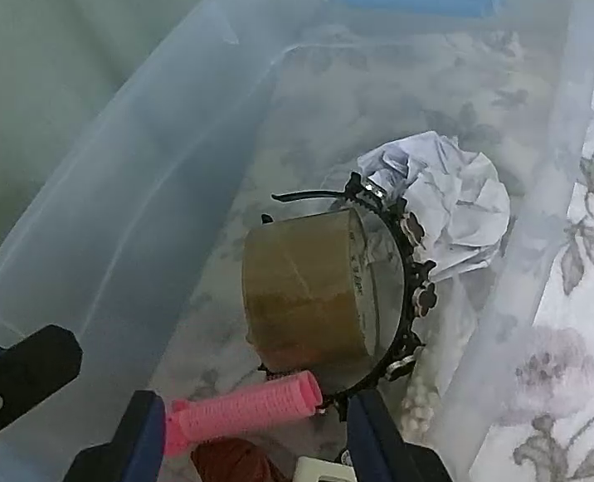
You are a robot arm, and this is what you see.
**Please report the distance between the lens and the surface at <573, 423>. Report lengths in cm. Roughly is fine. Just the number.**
23

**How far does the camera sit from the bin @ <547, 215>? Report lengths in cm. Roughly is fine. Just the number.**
13

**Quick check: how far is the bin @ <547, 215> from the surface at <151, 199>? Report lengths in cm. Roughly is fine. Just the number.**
20

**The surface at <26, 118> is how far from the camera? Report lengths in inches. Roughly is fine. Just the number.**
12

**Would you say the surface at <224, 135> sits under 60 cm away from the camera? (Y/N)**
Y.

